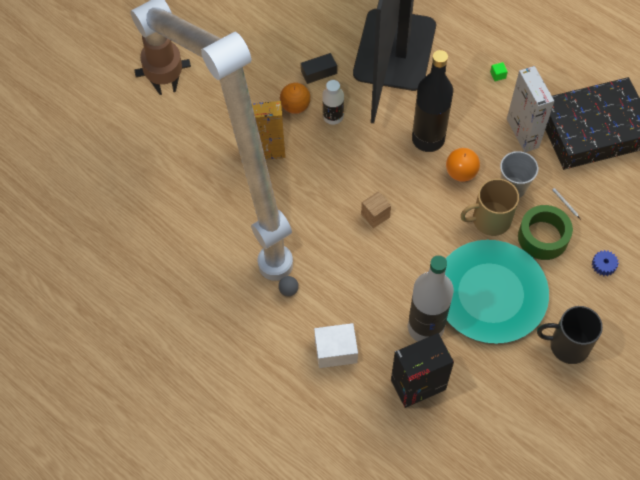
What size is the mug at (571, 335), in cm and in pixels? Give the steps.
True size ≈ 11.9 cm
Endpoints: (552, 351), (597, 314)
Size in the image = sqrt((597 - 552)^2 + (351 - 314)^2) = 58 px
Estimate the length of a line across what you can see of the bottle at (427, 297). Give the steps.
True size ≈ 7.3 cm
Endpoints: (412, 295), (450, 302)
Size in the image = sqrt((450 - 412)^2 + (302 - 295)^2) = 39 px
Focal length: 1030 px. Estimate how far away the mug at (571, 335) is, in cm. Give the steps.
Distance from the camera = focal length * true size / size in the image = 1030 * 11.9 / 58 = 211.3 cm
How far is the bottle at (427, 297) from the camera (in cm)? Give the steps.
Distance from the camera = focal length * true size / size in the image = 1030 * 7.3 / 39 = 192.8 cm
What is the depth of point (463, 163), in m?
2.236
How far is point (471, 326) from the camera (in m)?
2.120
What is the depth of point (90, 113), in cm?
238.9
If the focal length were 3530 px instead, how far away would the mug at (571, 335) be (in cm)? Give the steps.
Distance from the camera = focal length * true size / size in the image = 3530 * 11.9 / 58 = 724.3 cm
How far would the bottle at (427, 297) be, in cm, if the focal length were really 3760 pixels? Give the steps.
Distance from the camera = focal length * true size / size in the image = 3760 * 7.3 / 39 = 703.8 cm
